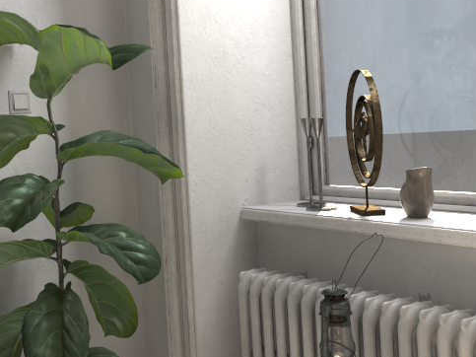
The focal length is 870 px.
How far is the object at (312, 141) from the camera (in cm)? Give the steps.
Edges: (312, 117), (312, 209)
Physical span ~ 30.3 cm
Span in the image = 209 - 117 = 92 px
Depth = focal length * physical span / span in the image = 870 * 30.3 / 92 = 286.5 cm
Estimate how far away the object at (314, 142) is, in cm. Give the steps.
Edges: (313, 117), (320, 210)
Physical span ~ 29.5 cm
Span in the image = sqrt((320 - 313)**2 + (210 - 117)**2) = 93 px
Depth = focal length * physical span / span in the image = 870 * 29.5 / 93 = 276.0 cm
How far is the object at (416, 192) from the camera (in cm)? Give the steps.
Edges: (417, 167), (417, 218)
Physical span ~ 14.1 cm
Span in the image = 218 - 167 = 51 px
Depth = focal length * physical span / span in the image = 870 * 14.1 / 51 = 240.5 cm
